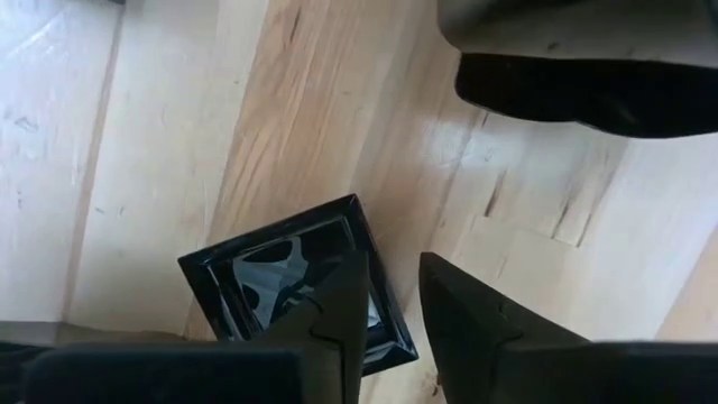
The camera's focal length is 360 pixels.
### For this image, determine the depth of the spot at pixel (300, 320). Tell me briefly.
I'd say 0.065 m.

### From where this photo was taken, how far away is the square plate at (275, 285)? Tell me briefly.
About 0.127 m from the camera.

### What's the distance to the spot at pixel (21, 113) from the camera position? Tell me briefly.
Close to 0.124 m.

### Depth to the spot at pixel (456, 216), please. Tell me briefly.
About 0.130 m from the camera.

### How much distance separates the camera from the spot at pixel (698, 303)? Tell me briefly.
Its depth is about 0.137 m.

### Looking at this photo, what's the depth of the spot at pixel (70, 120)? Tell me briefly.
Close to 0.124 m.

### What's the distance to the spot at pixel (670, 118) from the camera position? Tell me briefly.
Its depth is about 0.073 m.

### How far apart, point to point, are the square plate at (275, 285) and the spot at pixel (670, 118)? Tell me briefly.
0.117 m

